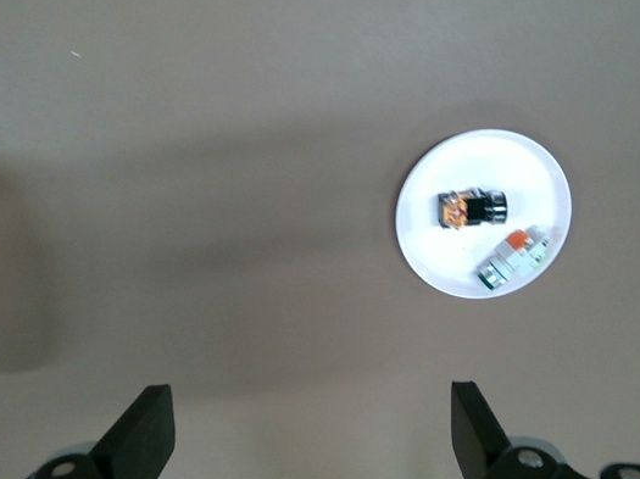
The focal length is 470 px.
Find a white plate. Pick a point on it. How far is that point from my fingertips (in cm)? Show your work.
Where the fingertips would meet: at (311, 391), depth ≈ 16.4 cm
White plate: at (506, 162), depth ≈ 49.4 cm
Forward = object depth - fingertip depth = 49.4 - 16.4 = 33.0 cm
Right of the fingertips ≈ 18.2 cm
Down from the fingertips ≈ -12.0 cm
Total distance = sqrt(forward^2 + right^2 + down^2) = sqrt(33.0^2 + 18.2^2 + (-12.0)^2) = 39.6 cm
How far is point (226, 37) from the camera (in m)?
0.458
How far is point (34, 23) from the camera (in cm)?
45.0
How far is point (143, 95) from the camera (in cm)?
47.2
